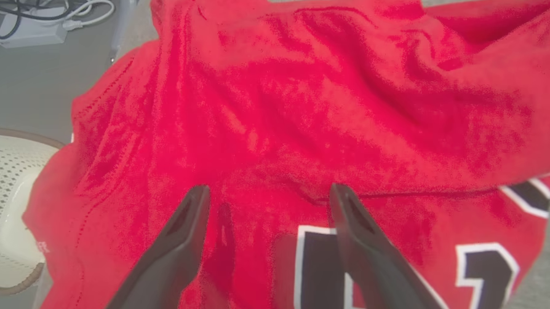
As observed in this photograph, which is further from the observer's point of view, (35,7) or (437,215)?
(35,7)

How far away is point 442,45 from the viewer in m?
0.108

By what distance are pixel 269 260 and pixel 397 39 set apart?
9.5 cm

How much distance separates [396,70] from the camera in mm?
108

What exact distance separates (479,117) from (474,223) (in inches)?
1.38

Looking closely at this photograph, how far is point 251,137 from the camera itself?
5.08 inches

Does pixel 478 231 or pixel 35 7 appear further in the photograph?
pixel 35 7

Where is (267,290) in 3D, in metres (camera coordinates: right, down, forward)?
(-0.003, 0.052, 0.112)

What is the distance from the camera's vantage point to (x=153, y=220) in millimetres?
130

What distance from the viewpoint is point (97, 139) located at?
15.3cm

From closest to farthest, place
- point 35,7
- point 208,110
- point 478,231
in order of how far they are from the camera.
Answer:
point 478,231 < point 208,110 < point 35,7

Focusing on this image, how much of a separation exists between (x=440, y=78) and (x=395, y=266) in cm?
6.4

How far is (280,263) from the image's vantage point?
11.3 cm

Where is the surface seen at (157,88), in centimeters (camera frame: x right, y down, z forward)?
(-6.0, -3.4, 15.7)

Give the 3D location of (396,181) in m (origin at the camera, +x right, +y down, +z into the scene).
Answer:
(0.041, 0.009, 0.101)

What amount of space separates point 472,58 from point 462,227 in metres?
0.056

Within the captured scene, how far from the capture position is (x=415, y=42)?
108 millimetres

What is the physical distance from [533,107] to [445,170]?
30mm

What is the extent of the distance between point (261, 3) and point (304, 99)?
0.086 metres

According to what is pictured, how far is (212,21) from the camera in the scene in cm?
16.5

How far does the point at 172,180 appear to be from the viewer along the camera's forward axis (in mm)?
138

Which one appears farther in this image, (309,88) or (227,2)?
(227,2)

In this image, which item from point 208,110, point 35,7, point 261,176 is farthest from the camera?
point 35,7
